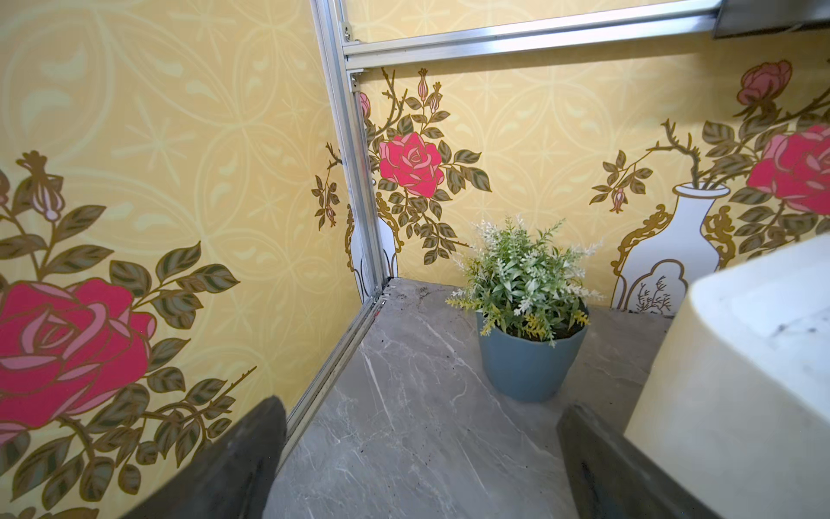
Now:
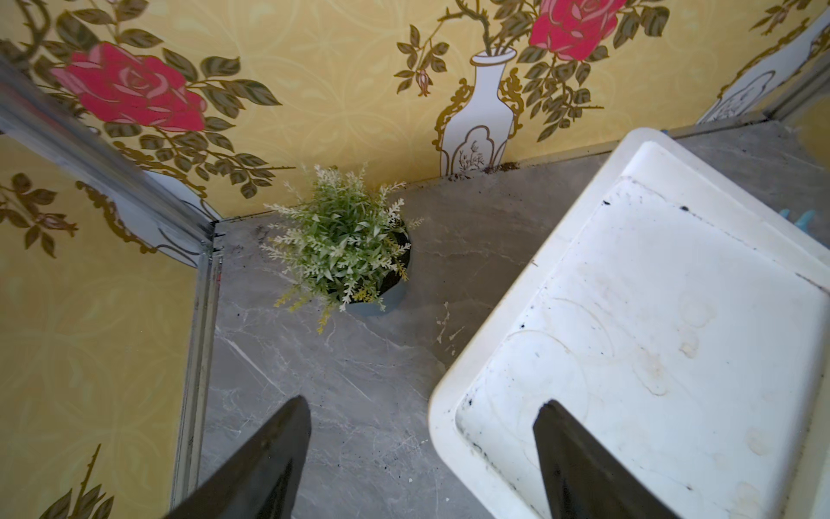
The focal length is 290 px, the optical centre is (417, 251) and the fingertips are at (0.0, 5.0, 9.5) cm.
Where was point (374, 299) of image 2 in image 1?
[545, 336]
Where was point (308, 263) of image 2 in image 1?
[491, 269]
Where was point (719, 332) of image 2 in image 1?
out of view
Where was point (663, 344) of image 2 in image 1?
out of view
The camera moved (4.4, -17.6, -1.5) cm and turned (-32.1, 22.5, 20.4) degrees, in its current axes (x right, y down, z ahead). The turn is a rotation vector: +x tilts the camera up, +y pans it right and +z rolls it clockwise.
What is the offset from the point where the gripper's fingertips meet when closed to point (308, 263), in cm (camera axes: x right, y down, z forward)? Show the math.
In image 1: (491, 269)
Lens distortion: small
Corrected for the turn = (491, 269) rotated by (32.1, -22.5, -20.4) degrees = (346, 86)
Disparity in y = 86 - 263 = -177 px
Pixels from centre = 86 - 251 = -165 px
Depth = (focal length · move down - pixels from centre · move ahead) / disparity = (290 · (-17.6) - (-165) · (-1.5)) / (-177) = (-5104 - 247.5) / (-177) = -5351.5 / (-177) = 30.2 cm
Right of the camera ≈ -11.4 cm
Down from the camera ≈ 1.1 cm
From the fingertips = (right, down, depth) - fingertips = (-11.4, 1.1, 30.2) - (0.0, 5.0, 9.5) = (-11.4, -3.9, 20.7) cm
Would the fingertips close on that exact spot? no
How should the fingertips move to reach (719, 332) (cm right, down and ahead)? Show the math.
In image 1: out of view, so can't triangulate
Depth by eye ≈ 20.1 cm
Right of the camera ≈ 20.9 cm
Down from the camera ≈ 5.3 cm
From the fingertips = (right, down, depth) - fingertips = (20.9, 5.3, 20.1) - (0.0, 5.0, 9.5) = (20.9, 0.3, 10.6) cm
Would the fingertips close on that exact spot? no
